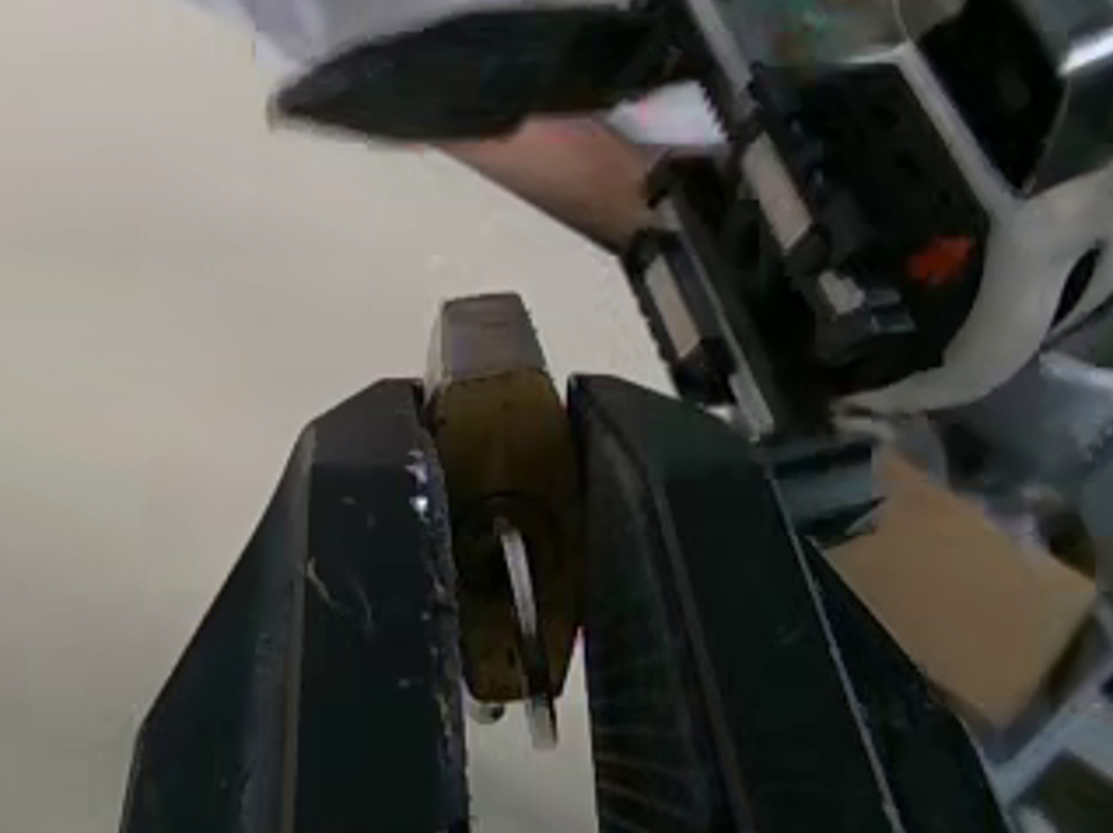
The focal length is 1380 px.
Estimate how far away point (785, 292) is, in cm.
23.0
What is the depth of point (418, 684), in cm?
6.5
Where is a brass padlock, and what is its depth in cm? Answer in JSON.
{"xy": [502, 484], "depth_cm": 9.6}
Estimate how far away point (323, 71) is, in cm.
22.8
